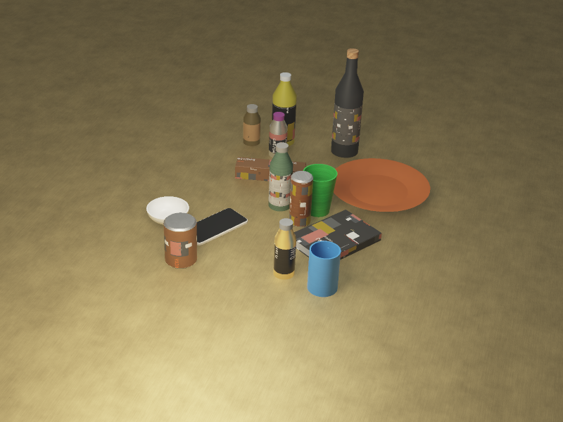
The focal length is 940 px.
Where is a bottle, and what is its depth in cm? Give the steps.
Position in the image: (286, 104)
Edge pixels: (272, 108), (296, 109)
Span in pixels = sqrt((296 - 272)^2 + (109 - 108)^2) = 24 px
True span ≈ 6.4 cm
Depth = focal length * true span / span in pixels = 940 * 6.4 / 24 = 250.7 cm
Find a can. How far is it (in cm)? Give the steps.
Position in the image: (300, 198)
Edge pixels: (299, 226), (302, 171)
Span in pixels = sqrt((302 - 299)^2 + (226 - 171)^2) = 55 px
True span ≈ 13.9 cm
Depth = focal length * true span / span in pixels = 940 * 13.9 / 55 = 237.6 cm
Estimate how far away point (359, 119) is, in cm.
253.5
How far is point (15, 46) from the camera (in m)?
3.12
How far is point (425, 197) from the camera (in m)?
2.38
